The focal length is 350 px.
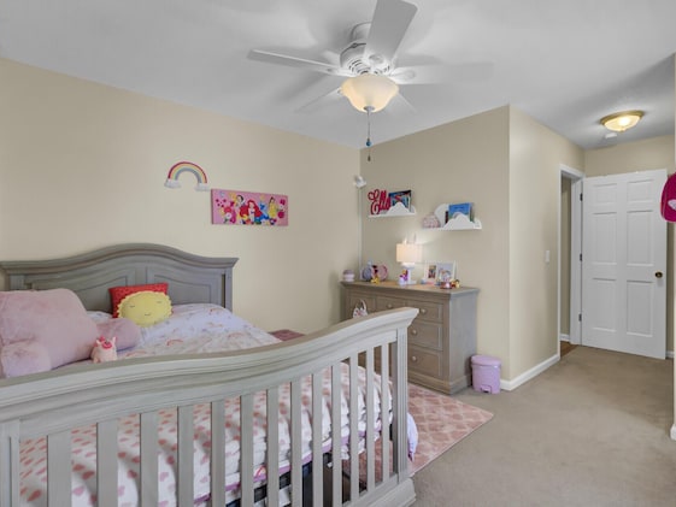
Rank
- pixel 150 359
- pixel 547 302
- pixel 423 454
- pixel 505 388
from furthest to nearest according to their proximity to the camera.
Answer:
pixel 547 302
pixel 505 388
pixel 423 454
pixel 150 359

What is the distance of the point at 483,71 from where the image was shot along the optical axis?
1841 mm

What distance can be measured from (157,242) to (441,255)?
99.8 inches

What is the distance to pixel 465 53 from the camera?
2.08 meters

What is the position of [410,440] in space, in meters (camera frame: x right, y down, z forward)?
(0.36, 0.92, 1.73)

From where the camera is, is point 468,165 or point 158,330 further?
point 468,165

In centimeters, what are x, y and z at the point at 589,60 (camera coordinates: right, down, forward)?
(161, -123, 216)

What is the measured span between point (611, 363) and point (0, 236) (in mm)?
5267

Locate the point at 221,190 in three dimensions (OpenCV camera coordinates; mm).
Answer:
(-1048, -566, 3242)

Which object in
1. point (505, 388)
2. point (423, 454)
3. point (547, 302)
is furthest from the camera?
point (547, 302)

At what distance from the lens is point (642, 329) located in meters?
3.68

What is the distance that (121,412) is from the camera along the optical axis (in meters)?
0.88

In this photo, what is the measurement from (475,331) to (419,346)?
531 millimetres

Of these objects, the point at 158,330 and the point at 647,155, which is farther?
the point at 647,155

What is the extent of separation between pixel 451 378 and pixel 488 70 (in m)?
2.29

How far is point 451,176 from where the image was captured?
3.35 meters

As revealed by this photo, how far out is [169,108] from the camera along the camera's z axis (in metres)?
2.97

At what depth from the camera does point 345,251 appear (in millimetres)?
4204

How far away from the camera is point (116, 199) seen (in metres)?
2.73

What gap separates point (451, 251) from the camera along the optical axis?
335 centimetres

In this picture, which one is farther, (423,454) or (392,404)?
(423,454)

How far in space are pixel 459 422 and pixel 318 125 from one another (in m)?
2.87

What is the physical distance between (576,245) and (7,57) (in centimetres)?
544
